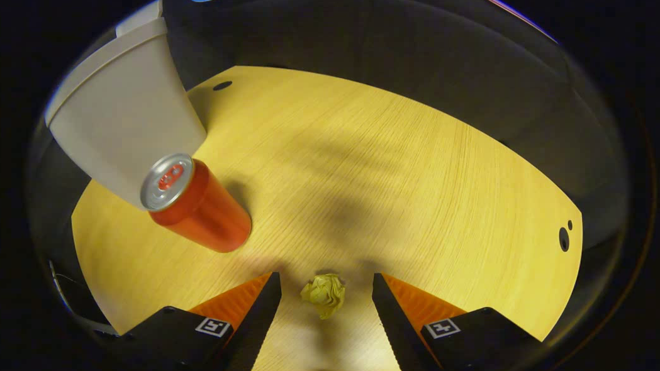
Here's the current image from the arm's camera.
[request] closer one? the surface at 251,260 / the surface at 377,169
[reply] surface at 251,260
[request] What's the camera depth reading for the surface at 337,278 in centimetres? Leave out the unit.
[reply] 15.8
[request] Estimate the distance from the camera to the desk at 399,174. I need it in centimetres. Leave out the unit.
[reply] 23.6
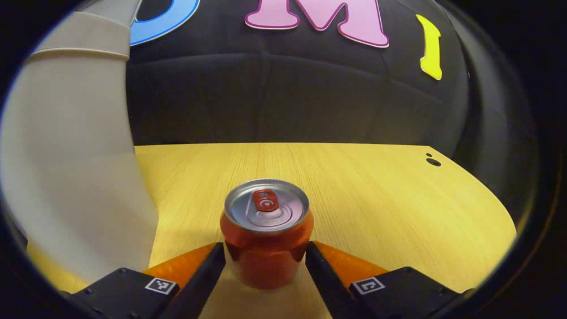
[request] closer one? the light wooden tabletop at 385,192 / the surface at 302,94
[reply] light wooden tabletop at 385,192
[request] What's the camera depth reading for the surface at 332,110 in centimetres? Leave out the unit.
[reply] 44.8
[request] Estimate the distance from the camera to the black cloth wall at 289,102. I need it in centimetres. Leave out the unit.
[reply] 42.5
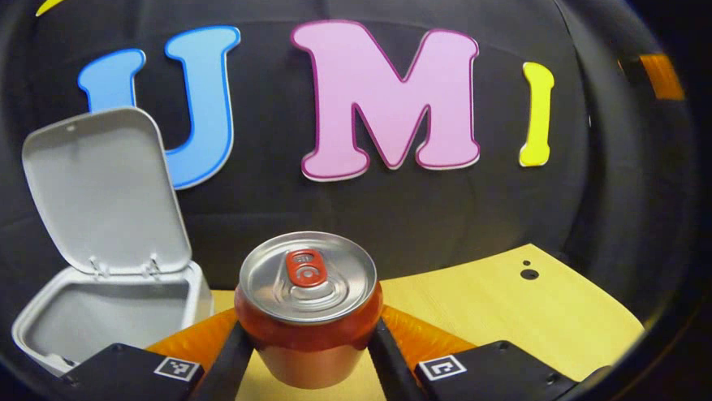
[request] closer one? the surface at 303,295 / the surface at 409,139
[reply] surface at 303,295
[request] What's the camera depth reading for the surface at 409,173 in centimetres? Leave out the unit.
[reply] 48.8
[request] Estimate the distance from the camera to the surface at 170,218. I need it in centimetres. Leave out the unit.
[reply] 21.5
